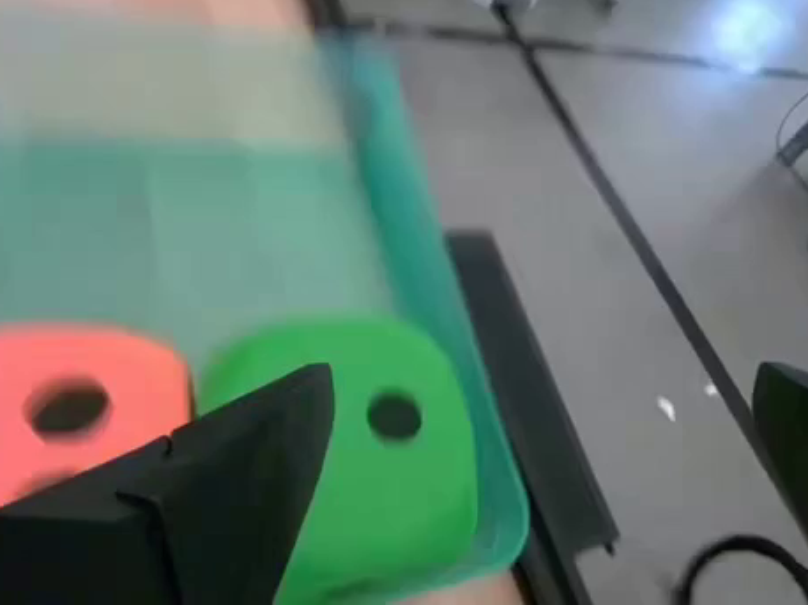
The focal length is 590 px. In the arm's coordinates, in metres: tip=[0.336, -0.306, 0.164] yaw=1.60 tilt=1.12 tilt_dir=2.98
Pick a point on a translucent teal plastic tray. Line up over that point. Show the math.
Translucent teal plastic tray: pixel (172, 186)
Where the gripper would land: (422, 538)
Gap right in the picture ~ -0.126 m
Gap up in the picture ~ 0.180 m
Picture right, in the arm's axes = (cos(yaw), sin(yaw)) = (cos(1.60), sin(1.60)) = (-0.029, 1.000)
Picture up, in the arm's axes = (-sin(yaw), cos(yaw)) = (-1.000, -0.029)
Move = gap right * picture right + gap up * picture up = -0.126 * (-0.029, 1.000) + 0.180 * (-1.000, -0.029) = (-0.176, -0.131) m
Goal = tip + move = (0.336, -0.306) + (-0.176, -0.131) = (0.160, -0.437) m
Distance to move = sqrt((-0.176)**2 + (-0.131)**2) = 0.219 m
Lined up to begin with (within 0.02 m)? 0.219 >= 0.02, so no
